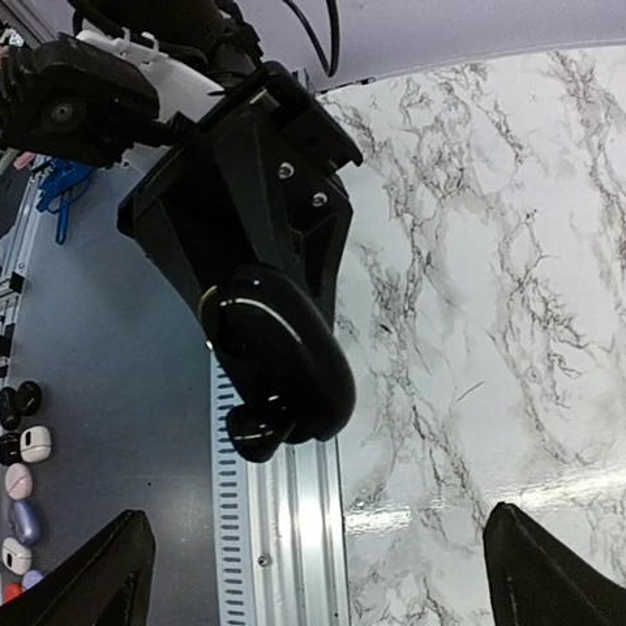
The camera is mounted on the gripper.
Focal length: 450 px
the case at pixel (282, 354) ahead of fingertips along the gripper's axis: 31 mm.
the aluminium rail at pixel (290, 523) left/right of gripper: Left.
shift to point the gripper at the case at pixel (282, 354): 9 mm to the left, 31 mm up.
